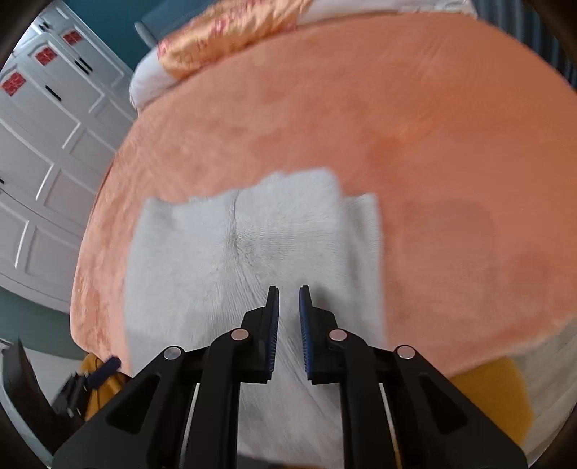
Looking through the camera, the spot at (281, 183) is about 0.191 m away.
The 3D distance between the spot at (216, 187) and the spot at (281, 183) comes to 0.141 m.
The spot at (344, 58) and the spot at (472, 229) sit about 0.388 m from each other.
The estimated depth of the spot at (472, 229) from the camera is 0.143 m.
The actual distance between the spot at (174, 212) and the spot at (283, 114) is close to 0.214 m.
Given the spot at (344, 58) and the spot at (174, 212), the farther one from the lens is the spot at (344, 58).
